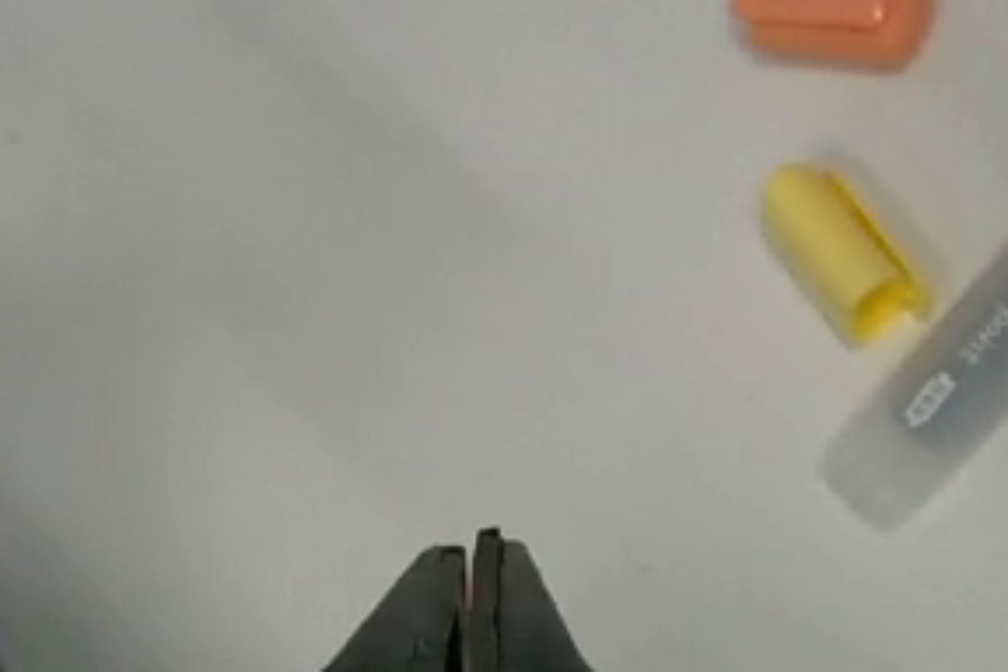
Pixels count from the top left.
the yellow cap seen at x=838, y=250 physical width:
0.021 m
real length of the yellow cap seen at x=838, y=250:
0.042 m
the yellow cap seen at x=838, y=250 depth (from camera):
0.297 m
